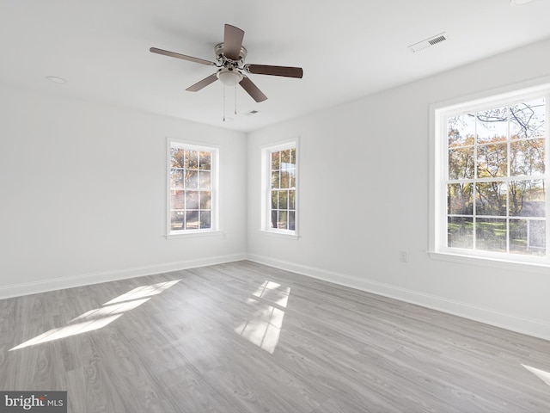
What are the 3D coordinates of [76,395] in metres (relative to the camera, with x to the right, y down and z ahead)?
(-1.32, 1.25, 1.95)

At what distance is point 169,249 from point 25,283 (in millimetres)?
2023

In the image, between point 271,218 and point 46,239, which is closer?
point 46,239

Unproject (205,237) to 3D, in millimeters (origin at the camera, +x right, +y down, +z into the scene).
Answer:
(-1375, 623, 5824)

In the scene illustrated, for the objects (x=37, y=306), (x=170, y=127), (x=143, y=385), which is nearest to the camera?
(x=143, y=385)

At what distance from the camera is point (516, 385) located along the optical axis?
2062 mm

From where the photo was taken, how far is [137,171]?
16.3 ft

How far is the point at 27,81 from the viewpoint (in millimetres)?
3725

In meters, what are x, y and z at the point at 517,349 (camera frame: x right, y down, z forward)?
(2.11, 1.25, 2.55)

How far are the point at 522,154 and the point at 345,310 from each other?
8.29ft

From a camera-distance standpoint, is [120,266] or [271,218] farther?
[271,218]

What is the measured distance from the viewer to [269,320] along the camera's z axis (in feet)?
10.3

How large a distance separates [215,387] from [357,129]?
3.71 meters

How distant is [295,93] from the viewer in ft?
13.5

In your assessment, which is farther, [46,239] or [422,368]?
[46,239]

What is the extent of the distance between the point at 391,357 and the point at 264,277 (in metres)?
2.73

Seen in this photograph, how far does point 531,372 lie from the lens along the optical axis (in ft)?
7.25

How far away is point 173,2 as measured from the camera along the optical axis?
7.48 ft

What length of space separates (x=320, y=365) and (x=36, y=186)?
4.36 metres

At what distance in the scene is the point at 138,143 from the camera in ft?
16.3

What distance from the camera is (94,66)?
10.9 ft

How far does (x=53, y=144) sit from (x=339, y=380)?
471 cm

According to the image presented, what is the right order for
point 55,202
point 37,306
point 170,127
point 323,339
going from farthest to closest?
point 170,127 → point 55,202 → point 37,306 → point 323,339
